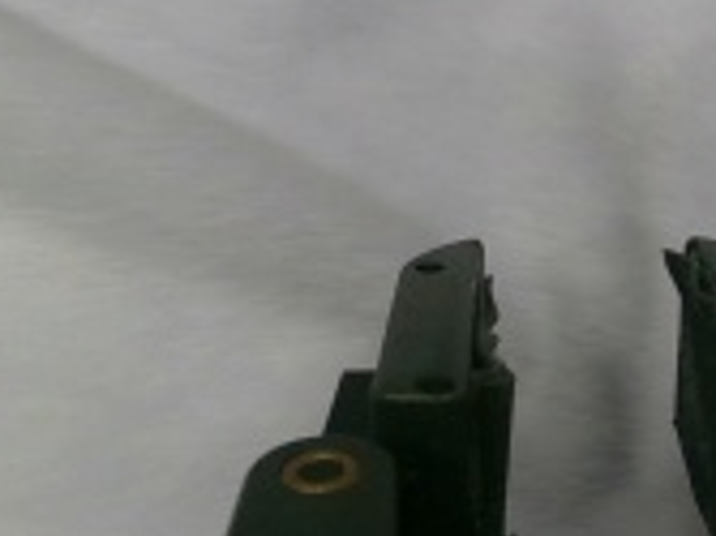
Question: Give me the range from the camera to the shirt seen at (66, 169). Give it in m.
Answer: about 0.140 m

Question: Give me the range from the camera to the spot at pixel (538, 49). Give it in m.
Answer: about 0.143 m

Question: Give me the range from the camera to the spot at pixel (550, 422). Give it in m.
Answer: about 0.123 m

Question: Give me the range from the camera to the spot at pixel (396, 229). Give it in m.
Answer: about 0.135 m

